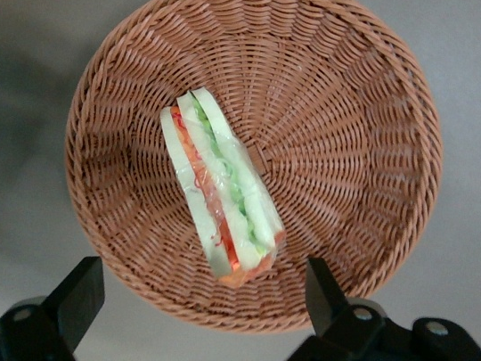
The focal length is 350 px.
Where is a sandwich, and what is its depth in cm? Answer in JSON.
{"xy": [237, 222], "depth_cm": 21.8}
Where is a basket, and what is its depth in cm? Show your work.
Position in the image: (322, 93)
Endpoints: (88, 237), (418, 65)
Size in pixels = sqrt((418 - 88)**2 + (237 - 65)**2) = 372 px
True size ~ 29.0 cm
Depth = focal length * true size / size in pixels = 350 * 29.0 / 372 = 27.3 cm
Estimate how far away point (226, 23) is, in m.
0.274
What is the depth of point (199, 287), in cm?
32.0
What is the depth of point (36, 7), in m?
0.301
